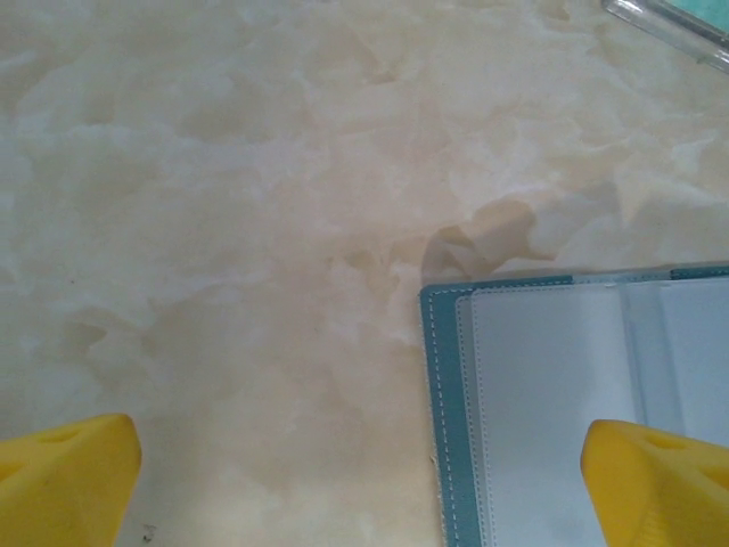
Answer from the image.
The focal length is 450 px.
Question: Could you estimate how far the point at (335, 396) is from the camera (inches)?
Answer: ~6.0in

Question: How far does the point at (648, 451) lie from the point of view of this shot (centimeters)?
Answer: ~7.5cm

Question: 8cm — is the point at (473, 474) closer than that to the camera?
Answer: No

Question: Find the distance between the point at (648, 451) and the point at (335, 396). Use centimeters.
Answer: ~9.7cm

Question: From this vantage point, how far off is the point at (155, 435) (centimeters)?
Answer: ~14.5cm

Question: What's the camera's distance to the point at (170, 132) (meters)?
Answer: ~0.166m

